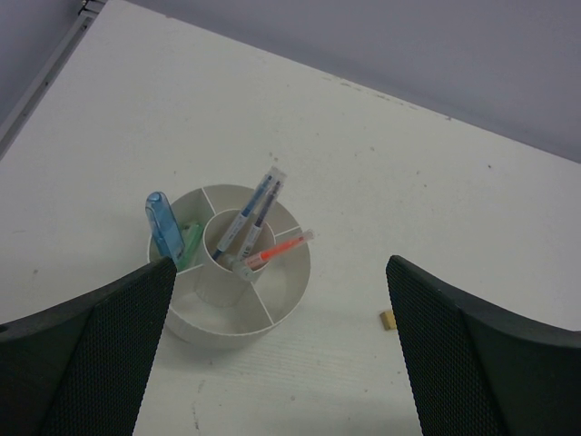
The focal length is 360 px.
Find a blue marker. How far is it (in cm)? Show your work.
Location: (166, 235)
Edge pixels: (151, 233), (176, 224)
Span in the image = sqrt((176 - 151)^2 + (233 - 224)^2) = 27 px
Physical span: about 2.3 cm
Depth = focal length * physical span / span in the image = 360 * 2.3 / 27 = 30.7 cm
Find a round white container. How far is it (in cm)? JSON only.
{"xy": [219, 311], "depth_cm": 35.9}
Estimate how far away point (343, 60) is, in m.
0.674
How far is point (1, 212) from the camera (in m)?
0.359
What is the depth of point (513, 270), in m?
0.565
